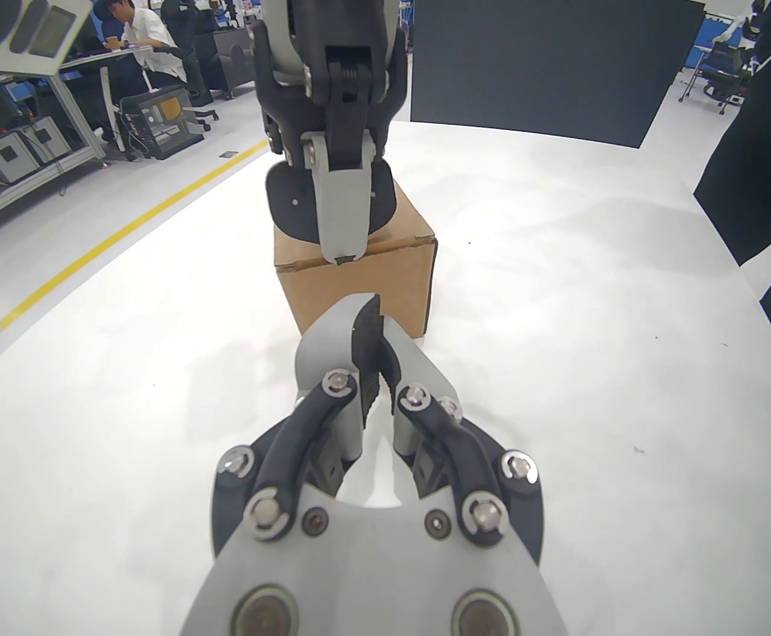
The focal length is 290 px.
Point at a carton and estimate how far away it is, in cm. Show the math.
Pixel: (400, 288)
Edges: (288, 303), (435, 252)
Apparent size = sqrt((435 - 288)^2 + (303 - 252)^2) = 156 px
True size ≈ 8.7 cm
Depth = focal length * true size / apparent size = 290 * 8.7 / 156 = 16.2 cm
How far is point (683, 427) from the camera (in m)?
0.155
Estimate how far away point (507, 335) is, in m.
0.206
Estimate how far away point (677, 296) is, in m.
0.220
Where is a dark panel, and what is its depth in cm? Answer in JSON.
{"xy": [541, 67], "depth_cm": 76.0}
